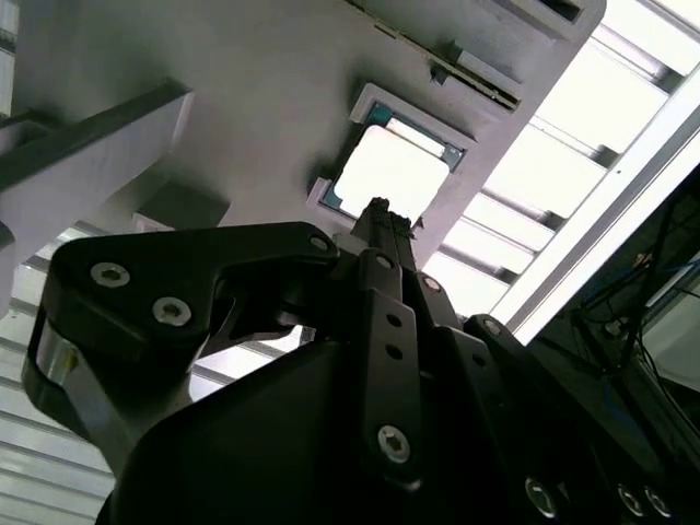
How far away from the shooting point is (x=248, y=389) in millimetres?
70

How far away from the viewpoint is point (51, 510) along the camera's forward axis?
39.8 centimetres

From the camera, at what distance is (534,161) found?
0.702ft

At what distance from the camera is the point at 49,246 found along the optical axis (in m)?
0.253

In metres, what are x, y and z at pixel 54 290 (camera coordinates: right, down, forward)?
(-0.047, 0.005, 0.069)

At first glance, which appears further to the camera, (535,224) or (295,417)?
(535,224)

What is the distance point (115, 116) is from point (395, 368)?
0.437ft

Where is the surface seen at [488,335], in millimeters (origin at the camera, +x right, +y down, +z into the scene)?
(36, 19, 112)

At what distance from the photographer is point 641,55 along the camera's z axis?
0.188 metres

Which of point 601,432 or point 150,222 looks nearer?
point 601,432

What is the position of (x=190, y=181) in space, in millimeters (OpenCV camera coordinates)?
(-80, -40, 219)

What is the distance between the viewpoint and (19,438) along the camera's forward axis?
344 mm

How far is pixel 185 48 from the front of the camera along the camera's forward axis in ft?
0.615

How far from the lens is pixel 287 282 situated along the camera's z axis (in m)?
0.106

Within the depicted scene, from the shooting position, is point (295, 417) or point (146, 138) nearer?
point (295, 417)

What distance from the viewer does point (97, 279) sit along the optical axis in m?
0.072

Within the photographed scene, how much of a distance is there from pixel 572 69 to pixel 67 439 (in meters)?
0.424

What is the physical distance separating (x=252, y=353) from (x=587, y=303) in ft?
3.666

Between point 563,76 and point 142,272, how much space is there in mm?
196

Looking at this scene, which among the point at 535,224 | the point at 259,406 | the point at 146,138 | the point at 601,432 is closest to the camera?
the point at 259,406

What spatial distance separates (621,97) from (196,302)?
21.1cm

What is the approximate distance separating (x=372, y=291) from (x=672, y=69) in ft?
0.622

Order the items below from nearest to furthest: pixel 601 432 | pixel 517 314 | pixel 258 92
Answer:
pixel 601 432 → pixel 258 92 → pixel 517 314
